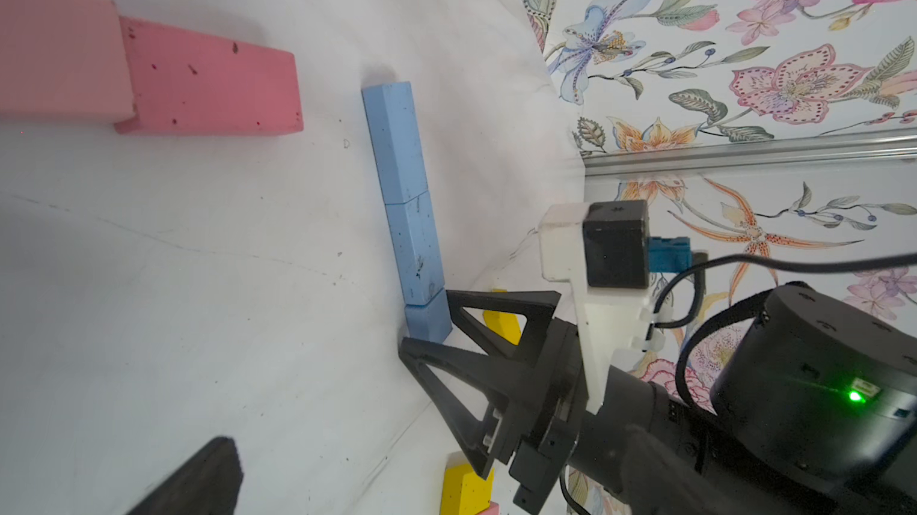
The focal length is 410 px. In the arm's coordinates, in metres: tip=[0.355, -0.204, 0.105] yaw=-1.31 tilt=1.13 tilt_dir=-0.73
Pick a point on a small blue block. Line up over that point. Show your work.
Small blue block: pixel (429, 320)
Spot straight below the gripper: (200, 395)
Error right in the picture ≈ 0.130 m
Error up in the picture ≈ 0.009 m
Picture right, in the arm's axes = (cos(yaw), sin(yaw)) = (cos(-1.31), sin(-1.31)) = (0.258, -0.966)
Picture up, in the arm's axes = (-sin(yaw), cos(yaw)) = (0.966, 0.258)
Move = error right * picture right + error up * picture up = 0.130 * (0.258, -0.966) + 0.009 * (0.966, 0.258) = (0.042, -0.123) m
New position = tip + move = (0.355, -0.204) + (0.042, -0.123) = (0.397, -0.327) m
Length of the move = sqrt(0.042^2 + (-0.123)^2) = 0.130 m
Lined up before moving (within 0.02 m)? 0.130 >= 0.02, so no
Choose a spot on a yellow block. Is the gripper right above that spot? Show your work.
Yellow block: pixel (465, 500)
Spot straight below the gripper: (200, 395)
Error right in the picture ≈ 0.186 m
Error up in the picture ≈ -0.119 m
Picture right, in the arm's axes = (cos(yaw), sin(yaw)) = (cos(-1.31), sin(-1.31)) = (0.258, -0.966)
Picture up, in the arm's axes = (-sin(yaw), cos(yaw)) = (0.966, 0.258)
Move = error right * picture right + error up * picture up = 0.186 * (0.258, -0.966) + (-0.119) * (0.966, 0.258) = (-0.067, -0.210) m
New position = tip + move = (0.355, -0.204) + (-0.067, -0.210) = (0.288, -0.414) m
Length of the move = sqrt((-0.067)^2 + (-0.210)^2) = 0.220 m
Lined up (within 0.02 m)? 0.220 >= 0.02, so no
